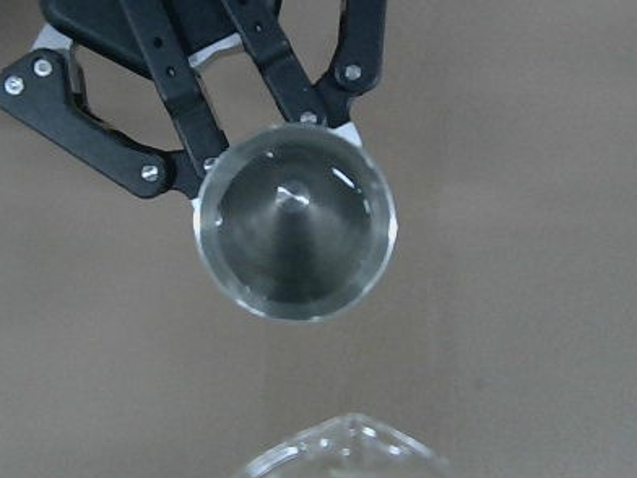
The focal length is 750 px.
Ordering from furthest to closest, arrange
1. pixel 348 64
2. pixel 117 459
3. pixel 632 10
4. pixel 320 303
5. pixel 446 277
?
pixel 632 10 → pixel 446 277 → pixel 117 459 → pixel 348 64 → pixel 320 303

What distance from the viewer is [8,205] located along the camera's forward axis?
38.7 centimetres

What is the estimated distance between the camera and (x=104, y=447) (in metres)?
0.372

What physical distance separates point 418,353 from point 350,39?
219mm

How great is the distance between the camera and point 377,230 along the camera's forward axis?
0.175 m

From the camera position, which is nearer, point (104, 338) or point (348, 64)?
point (348, 64)

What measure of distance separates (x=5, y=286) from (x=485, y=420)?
0.835ft

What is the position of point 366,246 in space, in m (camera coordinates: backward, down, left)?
(-0.177, 0.002, -0.011)

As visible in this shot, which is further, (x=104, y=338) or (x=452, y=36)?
(x=452, y=36)

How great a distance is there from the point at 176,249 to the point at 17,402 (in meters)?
0.110

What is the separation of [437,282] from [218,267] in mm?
241

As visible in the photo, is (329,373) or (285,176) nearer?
(285,176)

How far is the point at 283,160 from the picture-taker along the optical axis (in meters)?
0.176

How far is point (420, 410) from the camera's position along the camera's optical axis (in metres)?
0.387

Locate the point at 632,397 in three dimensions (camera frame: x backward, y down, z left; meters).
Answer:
(-0.396, 0.081, -0.160)

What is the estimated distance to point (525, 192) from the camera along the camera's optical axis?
0.408 meters

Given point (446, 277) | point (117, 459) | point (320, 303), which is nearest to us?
point (320, 303)

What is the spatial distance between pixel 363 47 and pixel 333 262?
0.066m

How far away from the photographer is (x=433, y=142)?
0.409 metres

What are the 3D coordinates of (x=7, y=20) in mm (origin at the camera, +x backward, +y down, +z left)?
(-403, -121, 172)

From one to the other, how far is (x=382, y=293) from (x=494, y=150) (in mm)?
99

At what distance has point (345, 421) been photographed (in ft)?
1.257

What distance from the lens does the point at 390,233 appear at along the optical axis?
17.2 centimetres
